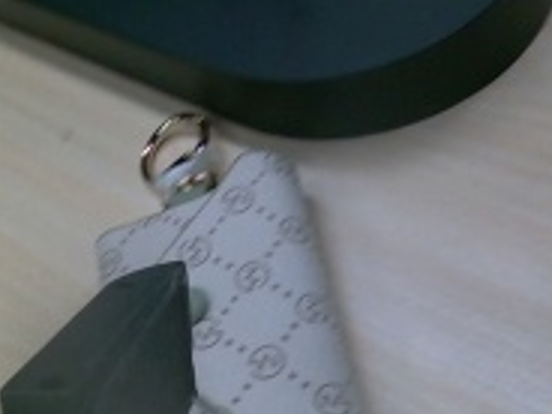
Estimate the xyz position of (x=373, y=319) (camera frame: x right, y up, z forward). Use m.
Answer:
(0.027, -0.031, 0.178)

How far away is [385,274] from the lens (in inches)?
7.23

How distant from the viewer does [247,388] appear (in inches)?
5.88

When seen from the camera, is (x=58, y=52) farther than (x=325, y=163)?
Yes

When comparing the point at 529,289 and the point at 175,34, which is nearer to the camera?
the point at 529,289

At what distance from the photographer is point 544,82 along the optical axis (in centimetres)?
19.9

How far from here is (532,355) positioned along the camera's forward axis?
0.518ft

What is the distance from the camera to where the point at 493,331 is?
0.17 metres

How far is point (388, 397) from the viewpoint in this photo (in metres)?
0.17

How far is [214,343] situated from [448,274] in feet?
0.22

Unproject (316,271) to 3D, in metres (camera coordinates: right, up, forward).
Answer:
(0.011, -0.017, 0.171)

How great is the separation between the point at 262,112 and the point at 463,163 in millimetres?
66

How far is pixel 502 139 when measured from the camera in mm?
194

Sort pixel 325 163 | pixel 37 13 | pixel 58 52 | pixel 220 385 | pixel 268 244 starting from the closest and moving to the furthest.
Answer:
pixel 220 385 → pixel 268 244 → pixel 325 163 → pixel 37 13 → pixel 58 52

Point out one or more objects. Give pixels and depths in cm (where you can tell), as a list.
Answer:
- tray (400,82): 19.2 cm
- pale patterned key pouch (265,397): 14.7 cm
- metal ring (178,151)

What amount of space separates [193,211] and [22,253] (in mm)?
76

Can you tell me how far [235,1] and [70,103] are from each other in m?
0.07

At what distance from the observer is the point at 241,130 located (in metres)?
0.23
